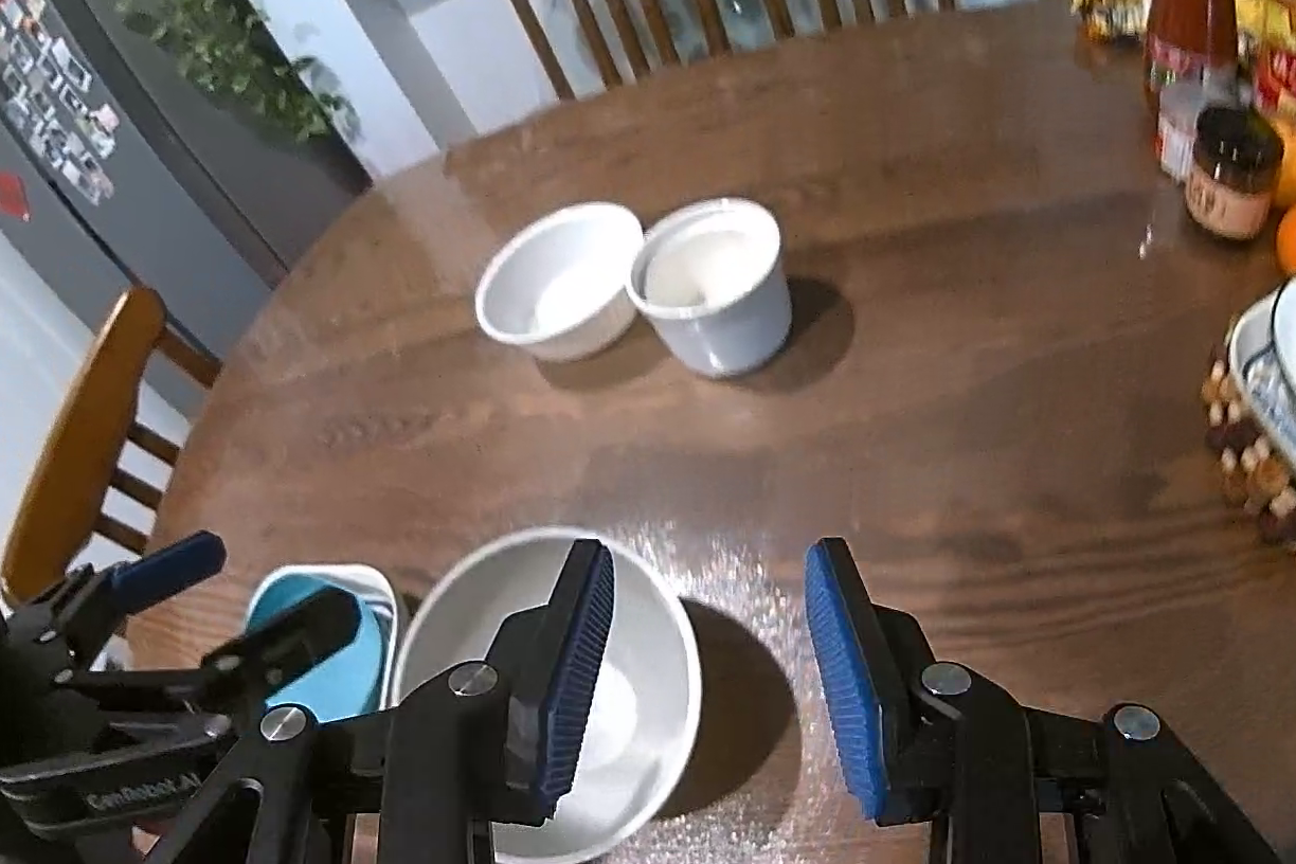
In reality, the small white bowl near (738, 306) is 8 centimetres wide.
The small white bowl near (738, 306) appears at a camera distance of 31 centimetres.
